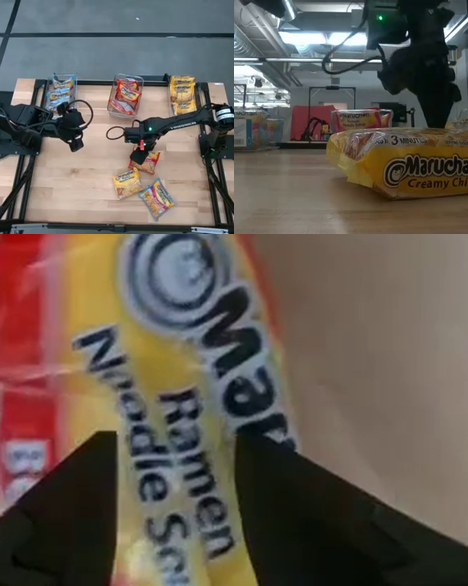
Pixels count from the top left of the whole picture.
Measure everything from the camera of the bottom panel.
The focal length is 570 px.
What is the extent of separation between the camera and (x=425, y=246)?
0.134 m

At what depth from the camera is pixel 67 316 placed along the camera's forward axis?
100 millimetres

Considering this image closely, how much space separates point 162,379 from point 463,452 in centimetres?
9.5

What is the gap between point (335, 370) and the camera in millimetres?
151

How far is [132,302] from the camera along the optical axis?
0.321ft

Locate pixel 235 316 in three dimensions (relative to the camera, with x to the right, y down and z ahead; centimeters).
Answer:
(0.0, -1.6, 10.1)

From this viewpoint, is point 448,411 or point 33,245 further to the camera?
point 448,411

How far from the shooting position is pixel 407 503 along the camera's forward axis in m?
0.173

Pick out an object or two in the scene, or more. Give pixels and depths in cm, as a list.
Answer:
- red packet [181, 271]: 9.7 cm

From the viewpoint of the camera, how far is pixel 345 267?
0.448 feet

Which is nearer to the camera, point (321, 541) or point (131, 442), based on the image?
point (321, 541)

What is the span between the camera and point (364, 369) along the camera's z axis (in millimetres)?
150

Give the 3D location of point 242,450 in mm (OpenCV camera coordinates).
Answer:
(1, 7, 102)

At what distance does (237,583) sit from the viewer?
11.8 cm

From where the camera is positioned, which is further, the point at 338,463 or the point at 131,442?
the point at 338,463

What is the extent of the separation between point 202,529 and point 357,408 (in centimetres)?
6.2
